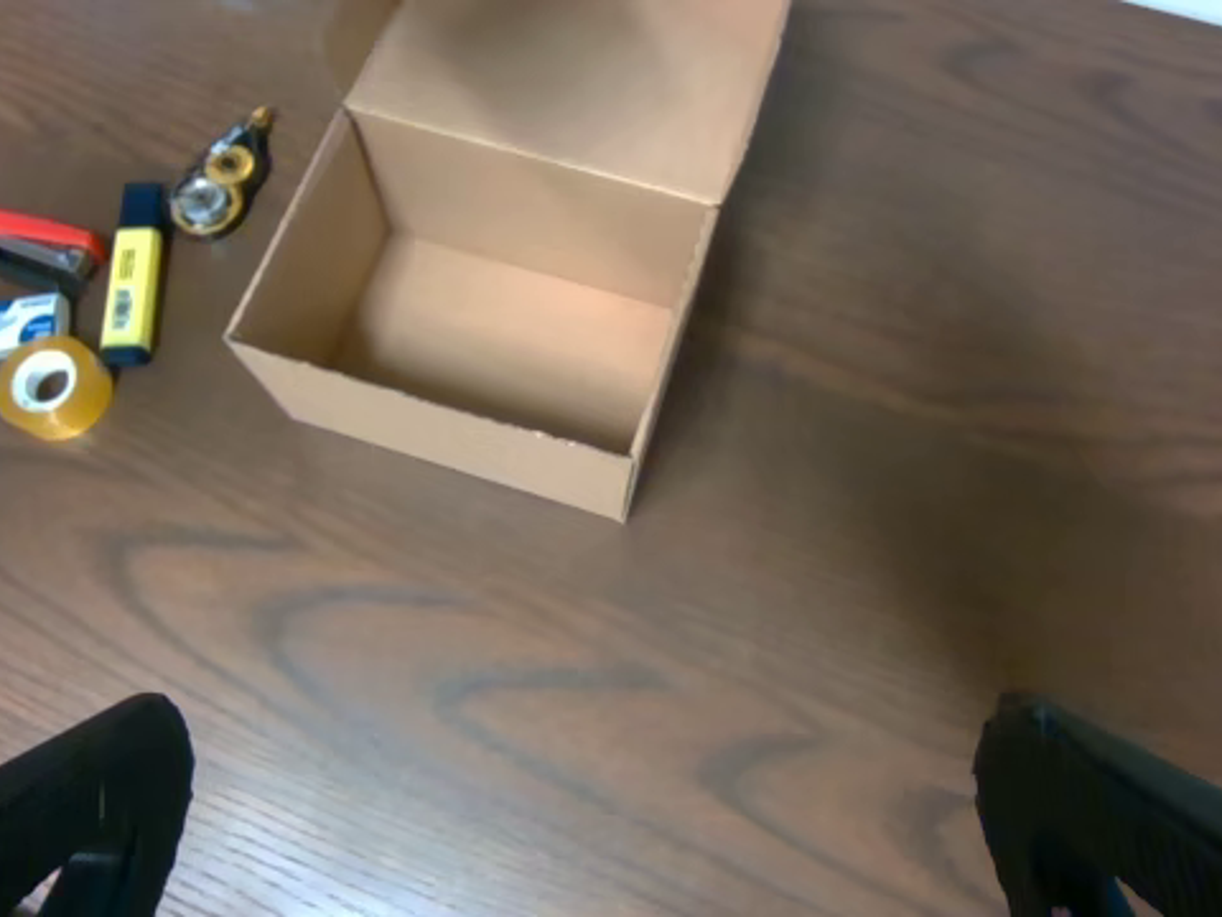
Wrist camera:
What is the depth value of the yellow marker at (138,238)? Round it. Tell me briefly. Approximately 0.48 meters.
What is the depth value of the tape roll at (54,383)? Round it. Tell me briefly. Approximately 0.46 meters.
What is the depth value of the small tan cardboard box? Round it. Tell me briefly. Approximately 0.47 meters.
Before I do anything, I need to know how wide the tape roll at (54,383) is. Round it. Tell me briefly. Close to 0.06 meters.
